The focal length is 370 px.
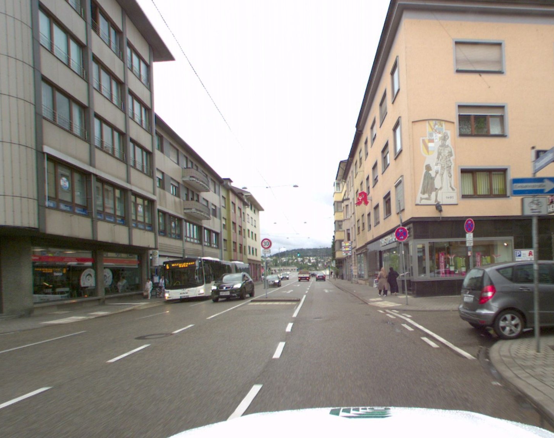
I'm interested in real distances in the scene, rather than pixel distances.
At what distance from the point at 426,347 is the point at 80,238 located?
60.9 ft

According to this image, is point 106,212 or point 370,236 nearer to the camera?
point 106,212

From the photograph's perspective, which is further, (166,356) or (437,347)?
(166,356)

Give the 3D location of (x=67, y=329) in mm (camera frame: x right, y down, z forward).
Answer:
(-6339, 3484, 12978)

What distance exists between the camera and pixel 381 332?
327 inches

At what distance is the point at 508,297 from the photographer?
6.64 metres

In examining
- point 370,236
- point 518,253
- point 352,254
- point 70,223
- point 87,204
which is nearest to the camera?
point 518,253

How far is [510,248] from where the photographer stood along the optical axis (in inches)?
663

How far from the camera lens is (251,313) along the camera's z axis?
13.8 m

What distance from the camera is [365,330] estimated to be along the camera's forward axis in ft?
28.1

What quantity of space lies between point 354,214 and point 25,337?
36.0 metres

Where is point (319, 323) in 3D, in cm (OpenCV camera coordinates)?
(124, 292, 1029)

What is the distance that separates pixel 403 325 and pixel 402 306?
5.28 metres

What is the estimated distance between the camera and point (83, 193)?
2120cm

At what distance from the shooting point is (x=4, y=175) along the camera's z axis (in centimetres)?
1670

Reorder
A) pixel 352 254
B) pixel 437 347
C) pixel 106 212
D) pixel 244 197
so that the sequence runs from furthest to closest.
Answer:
1. pixel 244 197
2. pixel 352 254
3. pixel 106 212
4. pixel 437 347

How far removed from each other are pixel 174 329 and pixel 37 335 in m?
3.89

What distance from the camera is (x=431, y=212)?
17.1 meters

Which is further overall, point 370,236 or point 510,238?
point 370,236

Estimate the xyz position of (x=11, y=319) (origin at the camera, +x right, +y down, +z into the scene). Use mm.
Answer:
(-10410, 4137, 17319)

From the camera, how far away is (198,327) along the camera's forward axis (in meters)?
10.5

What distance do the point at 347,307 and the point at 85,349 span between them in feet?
30.3

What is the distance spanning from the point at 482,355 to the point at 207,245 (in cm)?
4099
